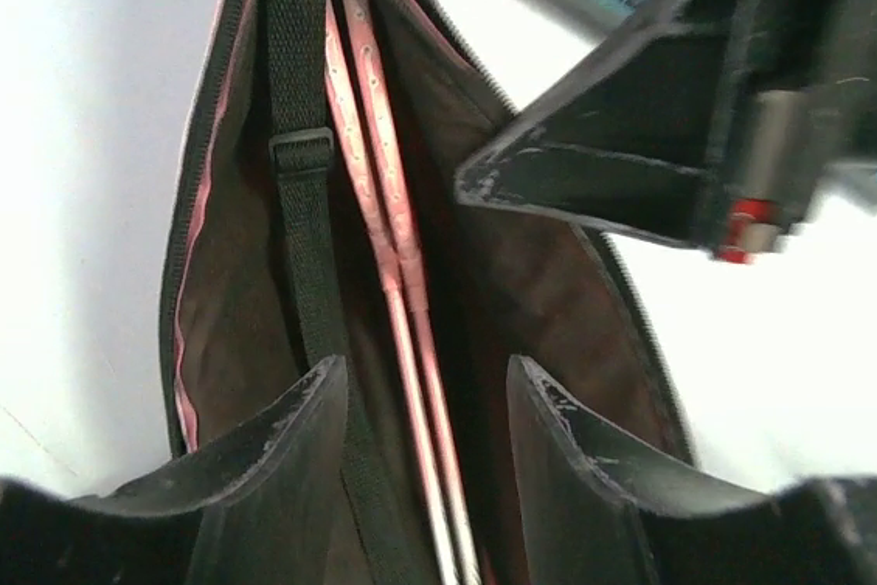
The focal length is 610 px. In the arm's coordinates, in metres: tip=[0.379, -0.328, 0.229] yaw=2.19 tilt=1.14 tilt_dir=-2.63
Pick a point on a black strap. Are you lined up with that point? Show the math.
Black strap: pixel (297, 157)
Where the gripper would land, going straight down: (348, 403)
Error right in the picture ≈ -0.034 m
Error up in the picture ≈ 0.076 m
Picture right, in the arm's axes = (cos(yaw), sin(yaw)) = (cos(2.19), sin(2.19)) = (-0.580, 0.814)
Picture up, in the arm's axes = (-sin(yaw), cos(yaw)) = (-0.814, -0.580)
Move = error right · picture right + error up · picture up = -0.034 · (-0.580, 0.814) + 0.076 · (-0.814, -0.580) = (-0.042, -0.072) m
Goal = tip + move = (0.379, -0.328) + (-0.042, -0.072) = (0.337, -0.400) m
Distance to move = √((-0.042)² + (-0.072)²) = 0.083 m
Lined up (within 0.02 m)? 0.083 ≥ 0.02, so no
